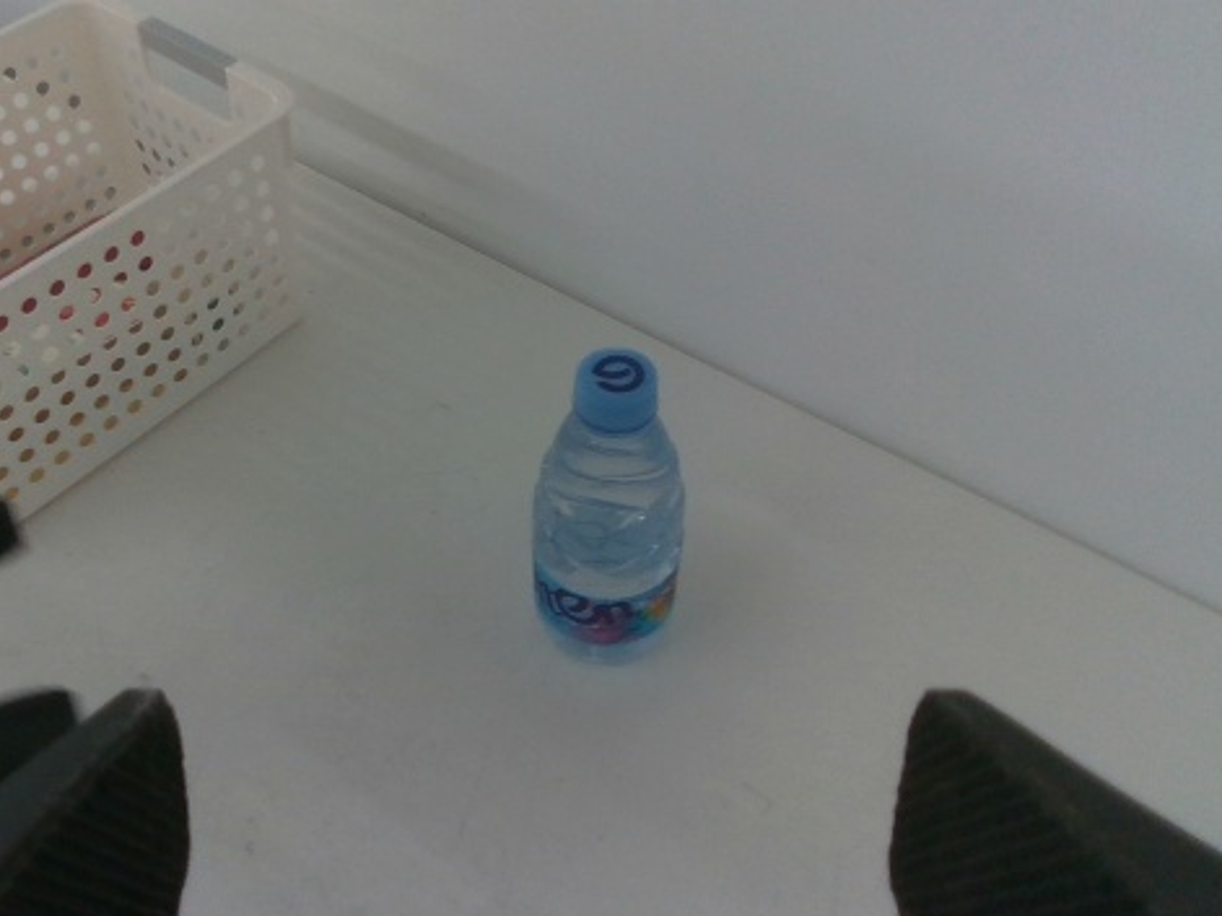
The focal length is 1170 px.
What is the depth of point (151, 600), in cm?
56.9
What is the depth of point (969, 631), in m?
0.566
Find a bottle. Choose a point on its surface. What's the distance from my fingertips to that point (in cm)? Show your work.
Where the fingertips would meet: pixel (542, 777), depth: about 11.9 cm
Bottle: pixel (613, 489), depth: about 45.5 cm
Ahead = object depth - fingertip depth = 45.5 - 11.9 = 33.6 cm
Right of the fingertips: about 4.6 cm
Down from the fingertips: about -2.2 cm
Total distance = sqrt(ahead^2 + right^2 + down^2) = sqrt(33.6^2 + 4.6^2 + (-2.2)^2) = 34.0 cm
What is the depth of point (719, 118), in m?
0.572
